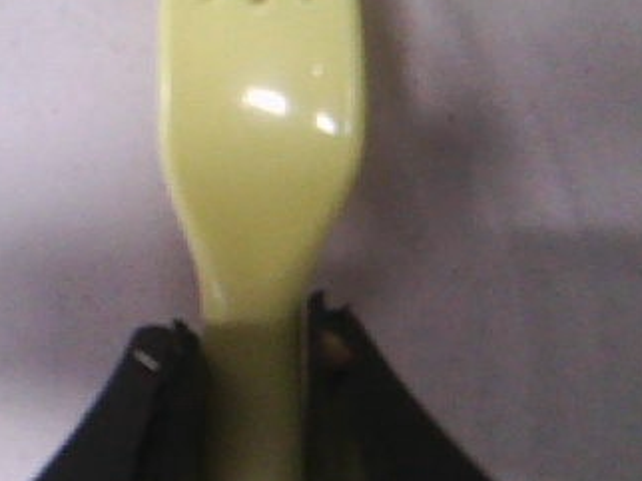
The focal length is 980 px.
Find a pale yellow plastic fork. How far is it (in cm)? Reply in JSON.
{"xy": [262, 74], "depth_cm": 11.3}
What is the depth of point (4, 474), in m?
0.144
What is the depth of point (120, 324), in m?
0.140
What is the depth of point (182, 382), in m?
0.098
